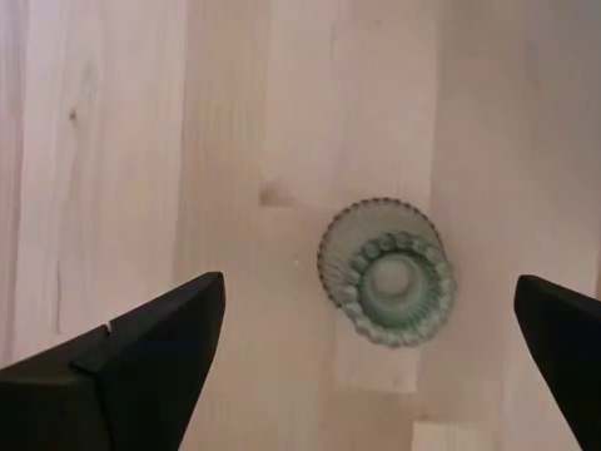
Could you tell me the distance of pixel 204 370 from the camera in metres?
0.095

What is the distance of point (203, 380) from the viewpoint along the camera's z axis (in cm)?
9.5

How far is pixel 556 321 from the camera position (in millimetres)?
84

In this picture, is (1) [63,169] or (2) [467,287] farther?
(1) [63,169]

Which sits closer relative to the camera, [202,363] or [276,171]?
[202,363]

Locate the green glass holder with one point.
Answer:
(386, 273)

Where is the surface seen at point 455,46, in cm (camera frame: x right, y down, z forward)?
(8.5, -9.8, 21.5)

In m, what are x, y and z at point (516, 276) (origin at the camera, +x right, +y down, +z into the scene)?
(0.119, 0.028, 0.214)

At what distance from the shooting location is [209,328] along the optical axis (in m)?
0.098

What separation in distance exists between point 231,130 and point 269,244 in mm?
68

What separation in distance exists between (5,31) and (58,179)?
0.297 ft

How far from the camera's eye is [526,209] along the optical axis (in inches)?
8.38

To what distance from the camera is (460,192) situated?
8.55 inches

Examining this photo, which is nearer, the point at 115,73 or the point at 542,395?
the point at 542,395

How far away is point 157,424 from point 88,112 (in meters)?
0.217

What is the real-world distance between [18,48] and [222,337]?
8.06 inches

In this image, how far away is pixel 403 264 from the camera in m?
0.139

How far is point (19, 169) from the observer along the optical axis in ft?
0.822
